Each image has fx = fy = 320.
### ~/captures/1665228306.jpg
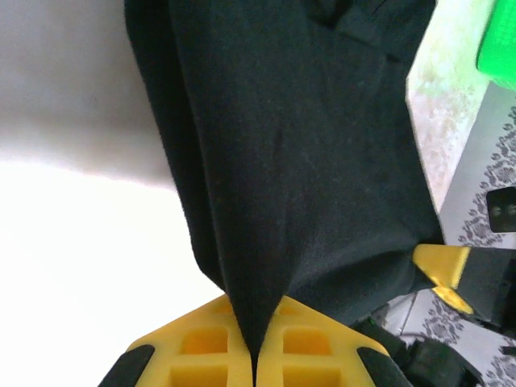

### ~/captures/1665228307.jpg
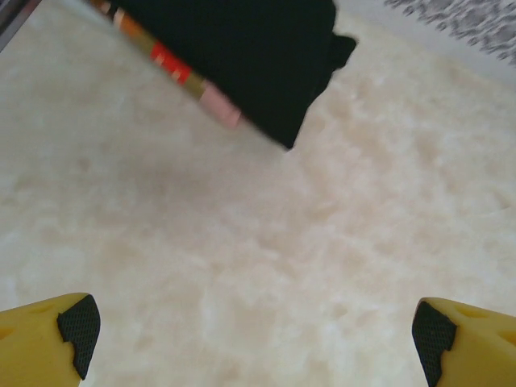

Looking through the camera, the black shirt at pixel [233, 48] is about 11.9in away.
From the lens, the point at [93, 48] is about 12.8in away.
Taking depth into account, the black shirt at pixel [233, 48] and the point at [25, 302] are 10.7in apart.
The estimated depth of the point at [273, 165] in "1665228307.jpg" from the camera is 13.2in.
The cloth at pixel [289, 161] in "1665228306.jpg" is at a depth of 7.7in.
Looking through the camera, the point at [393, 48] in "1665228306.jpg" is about 11.0in away.
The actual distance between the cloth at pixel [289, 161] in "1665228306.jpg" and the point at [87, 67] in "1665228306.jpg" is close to 4.6in.
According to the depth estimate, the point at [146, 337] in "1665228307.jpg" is 9.4in from the camera.
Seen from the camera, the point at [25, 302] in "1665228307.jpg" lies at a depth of 8.8in.
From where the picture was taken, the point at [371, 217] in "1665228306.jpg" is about 9.6in away.
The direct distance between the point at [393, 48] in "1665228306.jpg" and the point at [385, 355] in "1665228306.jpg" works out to 11.3in.
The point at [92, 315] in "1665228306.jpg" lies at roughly 6.4in from the camera.
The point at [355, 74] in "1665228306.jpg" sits 9.6in from the camera.
